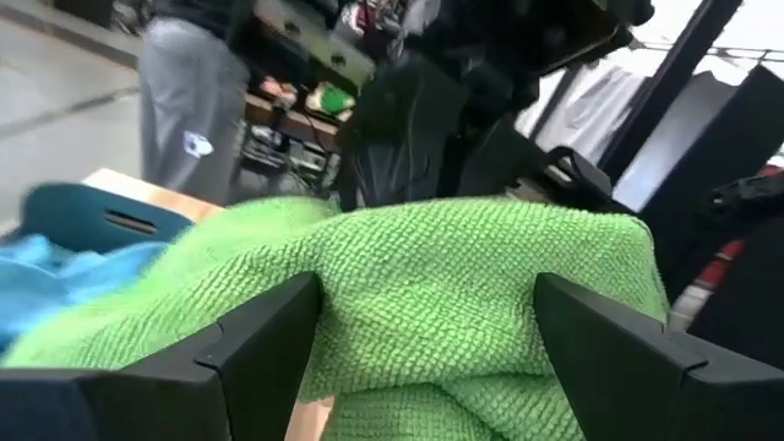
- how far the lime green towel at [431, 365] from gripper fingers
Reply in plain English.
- Straight-line range from the fingertips to the lime green towel at [431, 365]: 0.020 metres.
